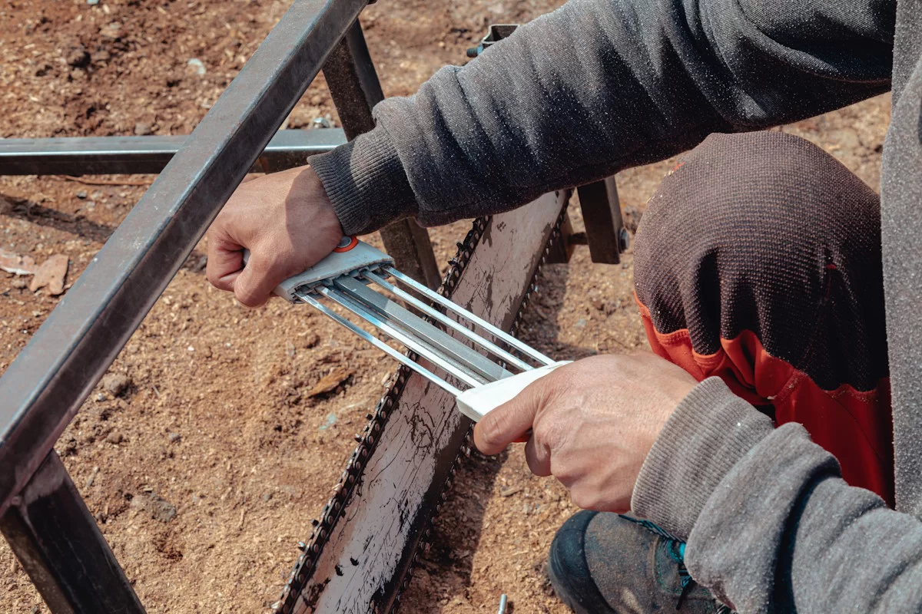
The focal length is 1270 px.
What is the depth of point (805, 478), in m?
0.662
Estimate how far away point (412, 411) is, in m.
0.971
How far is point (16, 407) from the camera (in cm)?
62.2
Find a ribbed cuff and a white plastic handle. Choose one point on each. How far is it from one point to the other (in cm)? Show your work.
Ribbed cuff: pixel (695, 455), depth ≈ 69.0 cm
White plastic handle: pixel (499, 391), depth ≈ 77.7 cm
Difference in the image plane ≈ 10.8 cm
Depth difference = 77.7 − 69.0 = 8.7 cm
Total distance = √(difference in the image plane² + depth difference²) = √(10.8² + 8.7²) = 13.9 cm
